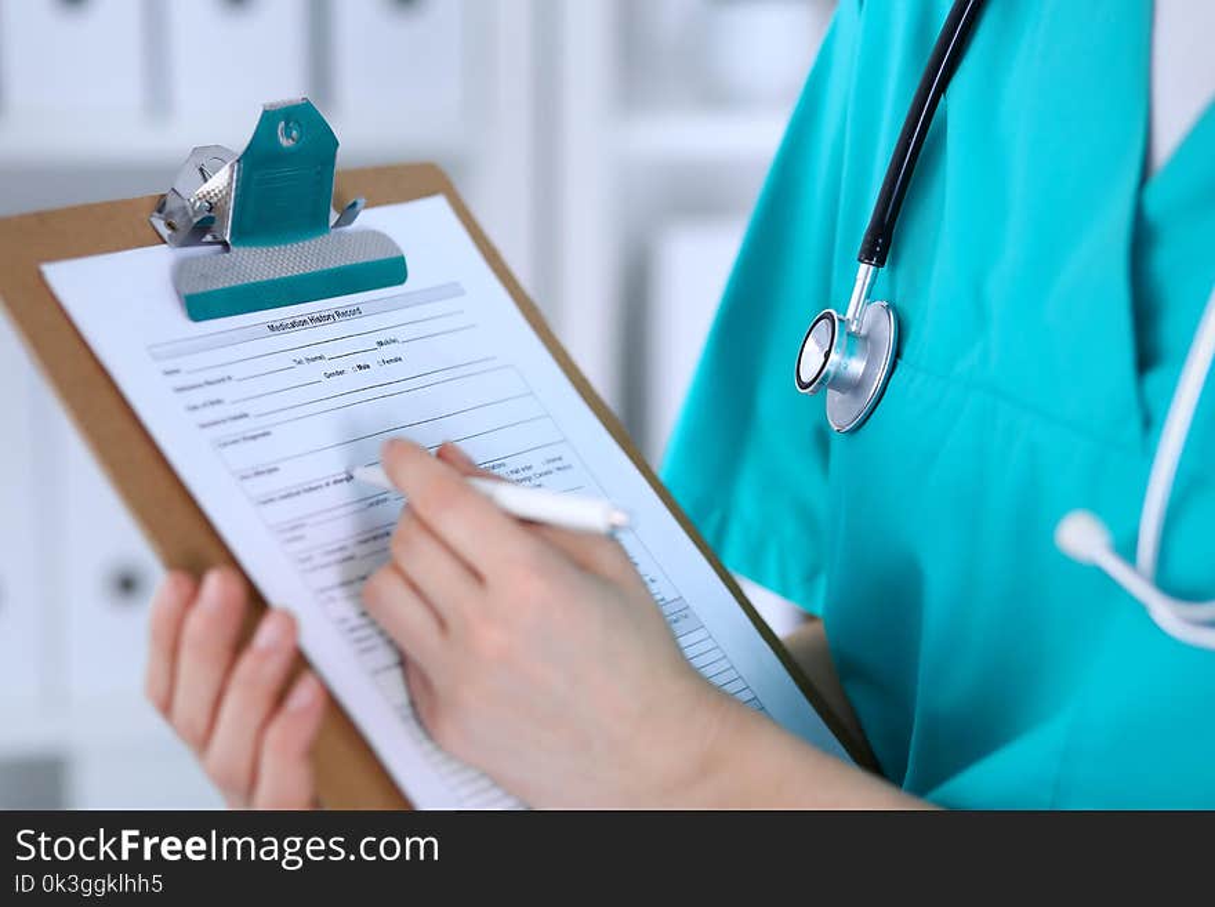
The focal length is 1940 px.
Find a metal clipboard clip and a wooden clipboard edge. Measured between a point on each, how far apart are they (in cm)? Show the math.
Metal clipboard clip: pixel (271, 222), depth: about 80.2 cm
Wooden clipboard edge: pixel (649, 474), depth: about 85.6 cm
Difference across the image: about 18.9 cm
Depth difference = 85.6 - 80.2 = 5.4 cm
Straight-line distance = sqrt(difference across the image^2 + depth difference^2) = sqrt(18.9^2 + 5.4^2) = 19.7 cm
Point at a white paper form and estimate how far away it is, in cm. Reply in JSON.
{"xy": [341, 412], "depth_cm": 77.7}
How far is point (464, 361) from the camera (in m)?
0.829
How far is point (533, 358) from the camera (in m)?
0.851
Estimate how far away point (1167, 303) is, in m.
0.762
